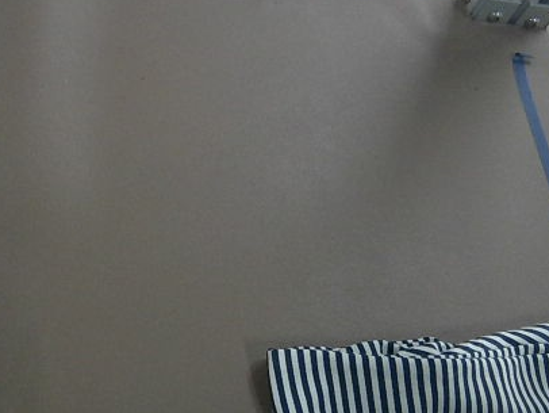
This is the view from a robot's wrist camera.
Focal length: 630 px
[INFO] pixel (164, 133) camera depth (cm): 37.8
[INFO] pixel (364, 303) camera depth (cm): 35.8
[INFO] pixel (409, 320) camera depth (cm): 36.1
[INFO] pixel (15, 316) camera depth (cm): 30.1
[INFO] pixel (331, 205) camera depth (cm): 38.5
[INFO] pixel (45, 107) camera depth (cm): 36.5
